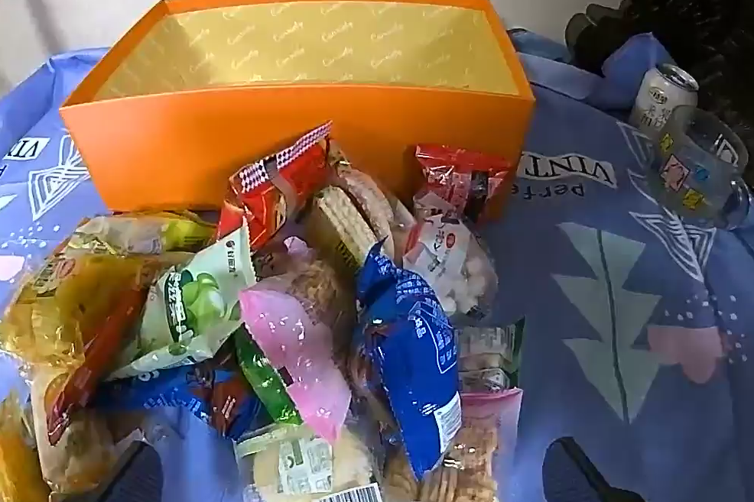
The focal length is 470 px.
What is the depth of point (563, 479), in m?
0.093
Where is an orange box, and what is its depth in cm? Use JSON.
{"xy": [435, 46], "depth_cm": 43.5}
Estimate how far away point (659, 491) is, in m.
0.238
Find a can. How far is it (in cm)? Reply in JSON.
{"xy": [668, 88], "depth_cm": 36.2}
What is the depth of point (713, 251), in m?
0.345
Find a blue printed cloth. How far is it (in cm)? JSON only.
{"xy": [673, 346], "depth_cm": 29.5}
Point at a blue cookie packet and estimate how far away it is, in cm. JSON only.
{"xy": [405, 332], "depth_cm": 19.2}
